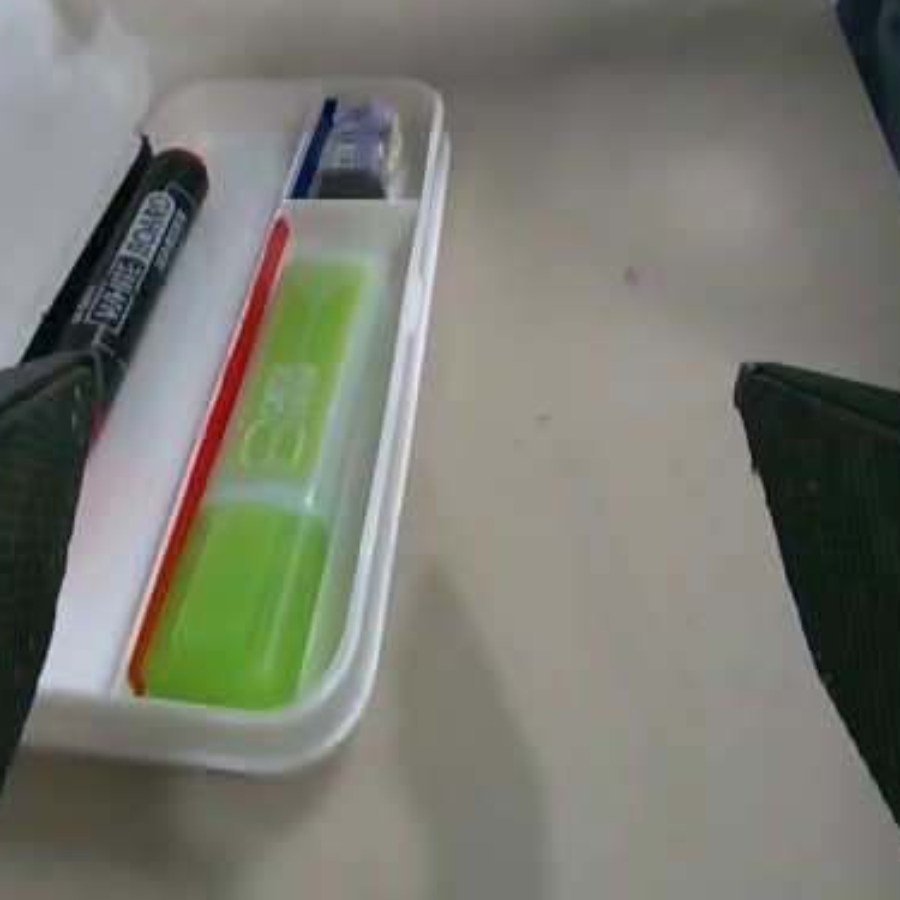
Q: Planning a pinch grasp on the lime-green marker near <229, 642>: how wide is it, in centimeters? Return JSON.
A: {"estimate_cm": 2.4}
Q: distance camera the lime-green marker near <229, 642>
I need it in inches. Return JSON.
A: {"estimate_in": 6.2}
